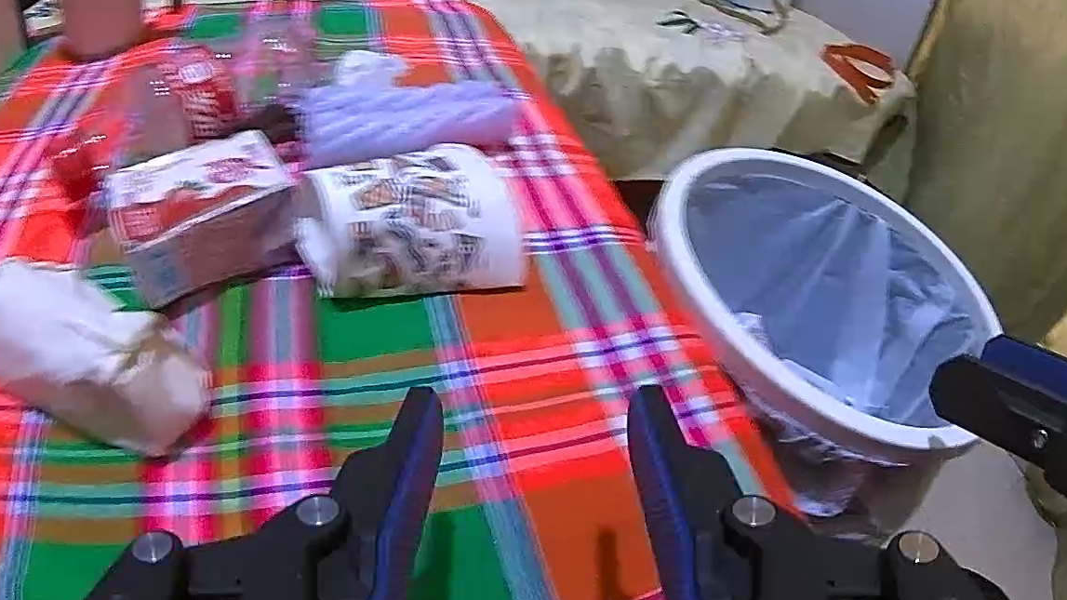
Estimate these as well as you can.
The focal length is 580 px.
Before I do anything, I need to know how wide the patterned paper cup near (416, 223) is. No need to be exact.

2in

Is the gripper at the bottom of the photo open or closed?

It is open.

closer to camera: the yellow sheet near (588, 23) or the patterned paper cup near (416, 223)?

The patterned paper cup

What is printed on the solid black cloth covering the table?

The cloth is not solid black; it has a multicoloured plaid pattern.

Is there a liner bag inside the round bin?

Yes, there is.

